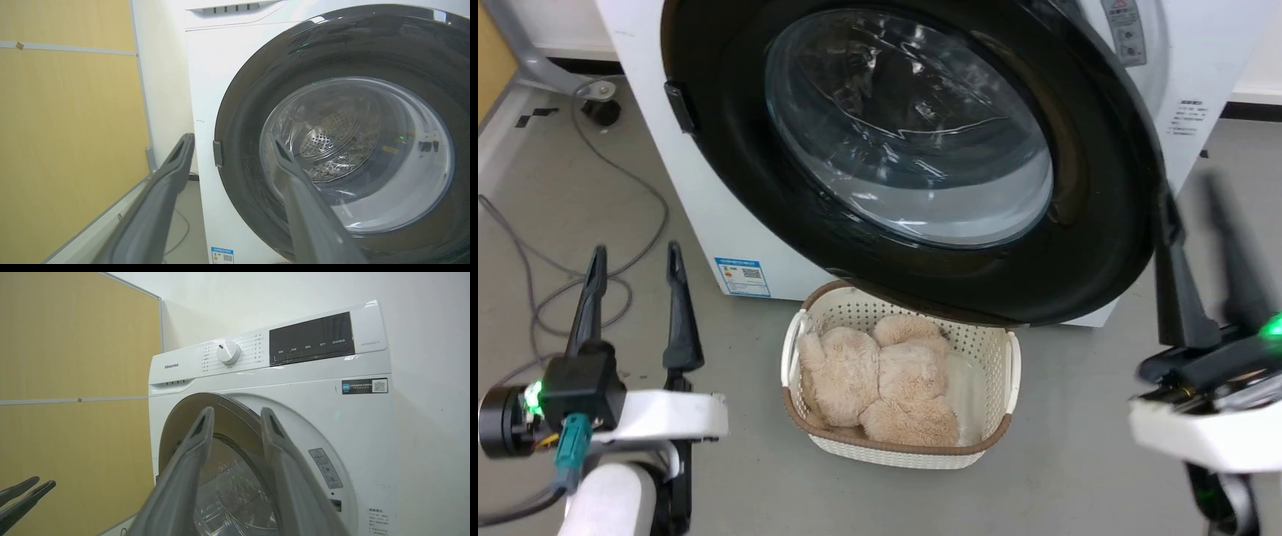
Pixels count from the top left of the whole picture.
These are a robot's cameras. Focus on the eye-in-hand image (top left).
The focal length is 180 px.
- How far off is the steel drum at [330, 139] from the point at [251, 70], in metres?
- Around 0.265 metres.
- How far off is the door at [242, 110] from the point at [395, 35], in metres?
- Around 0.280 metres.
- How far off is the point at [62, 21] from the point at [426, 21], in metres?
- Around 0.986 metres.
- How far off is the point at [112, 15] from the point at [95, 215], in metres?
- Around 0.903 metres.
- depth check: the point at [395, 35] beyond the steel drum at [330, 139]?
- No
- Estimate the camera's range to the door at [242, 110]. Measure in metres.
- 0.365 metres, roughly.
- Distance of the point at [112, 15] from the lens, in metres?
- It's roughly 0.796 metres from the lens.
- camera to the point at [95, 215] distance pls
Measure in metres.
- Approximately 0.759 metres.
